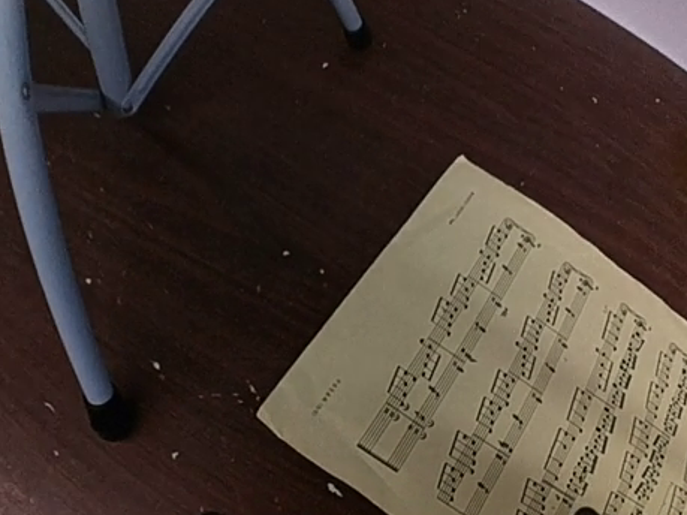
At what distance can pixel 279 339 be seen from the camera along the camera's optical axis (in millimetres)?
252

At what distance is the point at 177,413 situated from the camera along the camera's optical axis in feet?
0.74

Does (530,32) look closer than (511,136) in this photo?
No

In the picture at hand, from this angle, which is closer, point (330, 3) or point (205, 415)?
point (205, 415)

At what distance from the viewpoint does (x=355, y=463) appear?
0.23 m

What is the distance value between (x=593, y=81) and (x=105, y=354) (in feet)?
1.39

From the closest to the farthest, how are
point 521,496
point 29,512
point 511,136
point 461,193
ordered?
point 29,512, point 521,496, point 461,193, point 511,136

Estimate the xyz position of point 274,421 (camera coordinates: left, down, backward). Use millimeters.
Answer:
(33, 76, -228)

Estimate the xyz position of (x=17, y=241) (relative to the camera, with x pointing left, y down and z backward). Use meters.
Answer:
(0.189, -0.010, -0.252)

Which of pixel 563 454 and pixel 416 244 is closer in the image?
pixel 563 454

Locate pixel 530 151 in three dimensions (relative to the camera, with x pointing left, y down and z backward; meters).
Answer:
(-0.130, -0.075, -0.335)

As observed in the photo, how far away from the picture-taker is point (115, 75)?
0.25 m

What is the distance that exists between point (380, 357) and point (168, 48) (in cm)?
20.8

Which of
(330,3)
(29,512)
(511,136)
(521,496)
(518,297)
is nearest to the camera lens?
(29,512)

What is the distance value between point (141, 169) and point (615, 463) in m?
0.32

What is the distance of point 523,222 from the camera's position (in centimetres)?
30.3

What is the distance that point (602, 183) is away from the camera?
334 millimetres

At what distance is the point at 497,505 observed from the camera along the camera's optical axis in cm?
22.6

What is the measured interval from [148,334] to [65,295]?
0.08 metres

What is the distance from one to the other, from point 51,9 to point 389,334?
372 millimetres

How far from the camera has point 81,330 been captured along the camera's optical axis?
179 mm

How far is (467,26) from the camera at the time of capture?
1.283ft

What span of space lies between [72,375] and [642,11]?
0.60 m
